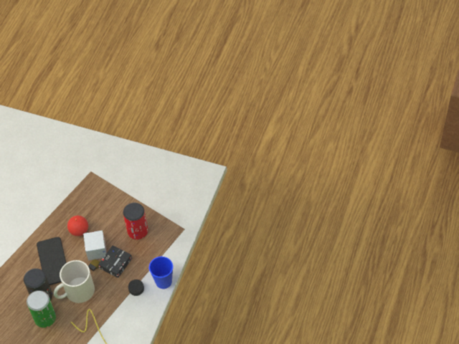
Input: What's the depth of the mug seen at (76, 282) in this frame?
A) 3.25 m B) 6.44 m
Output: A
Input: Where along the depth axis is the box seen at (115, 261), counting from the camera?
A) 3.25 m B) 5.56 m C) 9.50 m
Output: A
Input: How far from the camera would you say the surface at (322, 159) is?
A) 4.27 m B) 1.18 m C) 2.24 m D) 0.62 m
Output: A
Input: distance camera the can seen at (135, 221)
A) 0.70 m B) 1.50 m C) 3.23 m
Output: C
